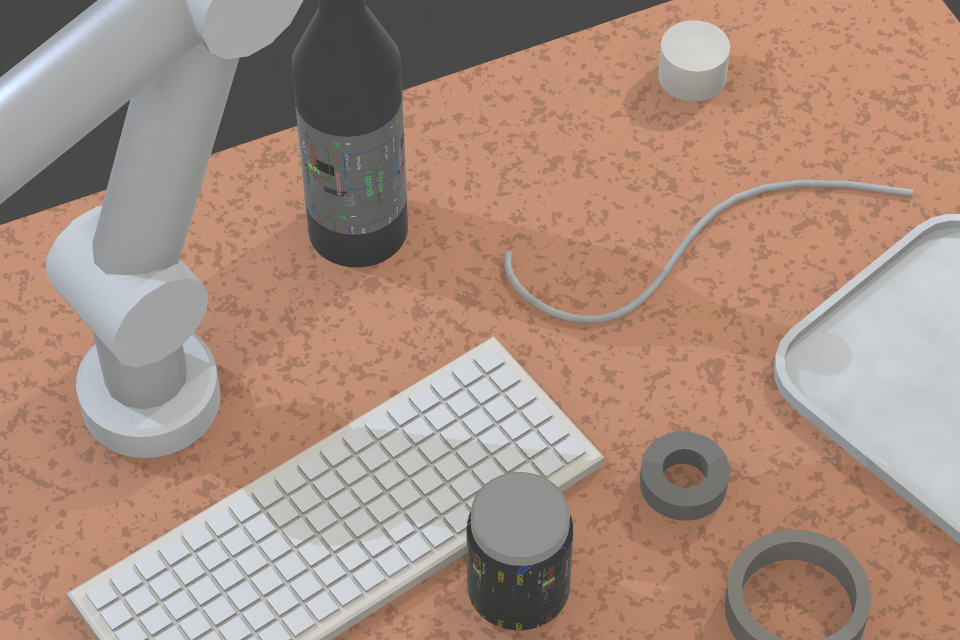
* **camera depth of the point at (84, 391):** 1.61 metres
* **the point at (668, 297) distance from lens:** 1.70 metres
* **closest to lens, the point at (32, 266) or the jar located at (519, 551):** the jar located at (519, 551)
